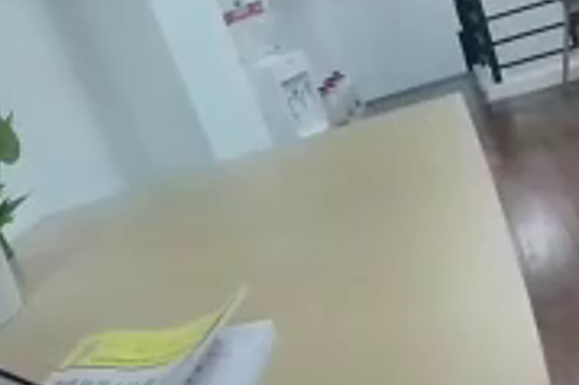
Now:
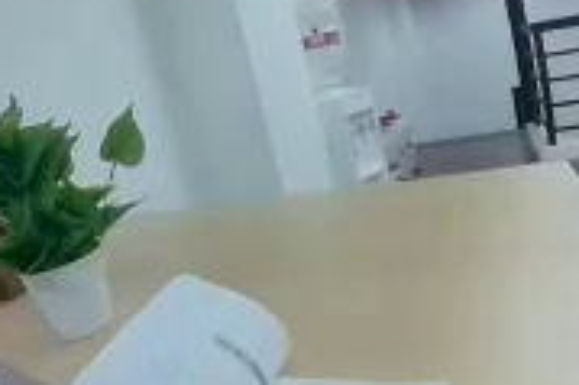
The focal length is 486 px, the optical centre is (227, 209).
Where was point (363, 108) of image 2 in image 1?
[297, 72]
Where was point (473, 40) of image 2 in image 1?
out of view
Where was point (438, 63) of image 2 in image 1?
[382, 17]
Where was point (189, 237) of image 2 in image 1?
[102, 221]
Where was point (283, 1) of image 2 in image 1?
out of view
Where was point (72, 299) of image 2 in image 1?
out of view
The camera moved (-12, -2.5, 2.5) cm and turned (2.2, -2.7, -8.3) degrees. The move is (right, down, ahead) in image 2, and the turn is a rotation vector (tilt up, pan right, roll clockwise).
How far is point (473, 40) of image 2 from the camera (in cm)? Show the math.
Match in image 1: out of view, so can't triangulate
Depth ~ 495.5 cm
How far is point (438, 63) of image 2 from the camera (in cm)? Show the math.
Match in image 1: (382, 17)
Lens distortion: too large to triangulate
Depth ~ 519.2 cm
